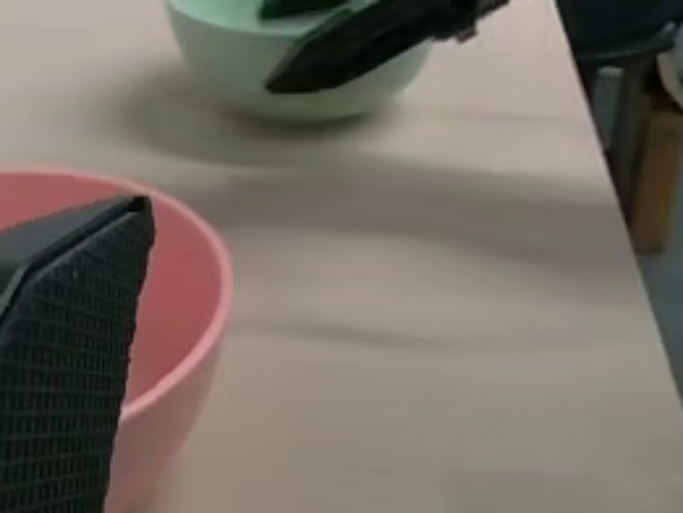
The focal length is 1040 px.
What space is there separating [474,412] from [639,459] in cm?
4.7

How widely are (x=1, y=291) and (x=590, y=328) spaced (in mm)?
279

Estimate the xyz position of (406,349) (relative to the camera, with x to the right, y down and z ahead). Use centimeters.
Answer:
(2.1, 2.8, 32.2)

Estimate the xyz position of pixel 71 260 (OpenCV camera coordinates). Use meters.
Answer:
(-0.021, 0.000, 0.084)

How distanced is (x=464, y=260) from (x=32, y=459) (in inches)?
11.61

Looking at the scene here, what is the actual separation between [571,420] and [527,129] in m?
0.185

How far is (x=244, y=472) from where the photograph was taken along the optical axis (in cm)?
27.3

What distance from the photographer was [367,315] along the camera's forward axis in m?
0.335

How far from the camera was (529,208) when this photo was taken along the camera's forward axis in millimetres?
391

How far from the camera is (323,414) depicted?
293 mm

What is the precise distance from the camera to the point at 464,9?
0.382 m

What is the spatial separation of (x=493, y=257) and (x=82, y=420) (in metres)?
0.289

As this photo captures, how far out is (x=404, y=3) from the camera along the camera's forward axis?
38.2 cm

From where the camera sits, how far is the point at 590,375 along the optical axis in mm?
314

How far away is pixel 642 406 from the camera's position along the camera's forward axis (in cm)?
30.4

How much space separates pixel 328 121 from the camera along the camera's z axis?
0.458 m

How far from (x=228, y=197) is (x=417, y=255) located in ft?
0.258

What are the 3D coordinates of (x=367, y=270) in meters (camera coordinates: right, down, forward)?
(0.010, 0.004, 0.356)
